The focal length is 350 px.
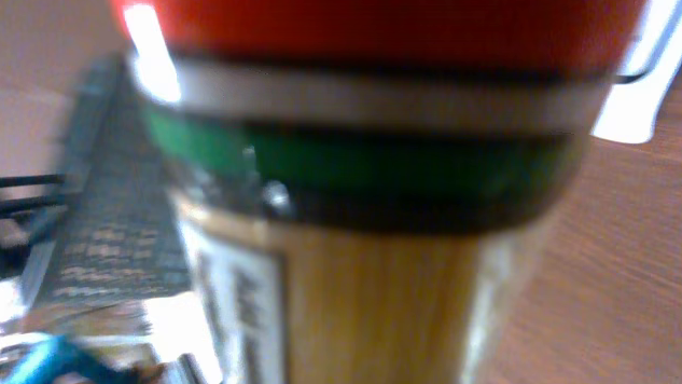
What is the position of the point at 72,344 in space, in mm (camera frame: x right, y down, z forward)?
(-1273, 724, 1632)

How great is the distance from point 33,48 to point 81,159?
390mm

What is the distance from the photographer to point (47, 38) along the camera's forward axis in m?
0.699

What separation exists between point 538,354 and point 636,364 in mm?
67

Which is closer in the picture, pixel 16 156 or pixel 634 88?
pixel 634 88

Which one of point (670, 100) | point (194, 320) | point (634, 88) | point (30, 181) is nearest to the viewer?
point (634, 88)

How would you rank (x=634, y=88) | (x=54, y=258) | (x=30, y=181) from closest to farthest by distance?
(x=634, y=88)
(x=30, y=181)
(x=54, y=258)

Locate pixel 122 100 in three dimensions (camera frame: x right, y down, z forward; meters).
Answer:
(-0.330, -0.137, 0.518)

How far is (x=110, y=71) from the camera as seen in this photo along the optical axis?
525 millimetres

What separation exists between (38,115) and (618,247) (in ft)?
3.294

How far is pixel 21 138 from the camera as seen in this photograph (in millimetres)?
731

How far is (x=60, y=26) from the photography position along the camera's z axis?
704 mm

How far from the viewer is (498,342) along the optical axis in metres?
0.335

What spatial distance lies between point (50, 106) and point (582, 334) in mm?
983

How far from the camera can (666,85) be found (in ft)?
0.958

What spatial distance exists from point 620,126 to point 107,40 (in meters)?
0.914

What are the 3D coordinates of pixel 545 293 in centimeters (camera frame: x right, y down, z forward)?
(18.7, 9.3, 32.0)

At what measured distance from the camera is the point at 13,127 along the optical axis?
2.365 feet

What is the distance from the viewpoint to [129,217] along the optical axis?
577 millimetres

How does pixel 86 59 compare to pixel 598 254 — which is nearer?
pixel 598 254

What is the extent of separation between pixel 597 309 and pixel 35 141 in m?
1.008

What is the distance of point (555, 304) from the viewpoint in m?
0.314

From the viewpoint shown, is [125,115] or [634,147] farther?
[125,115]
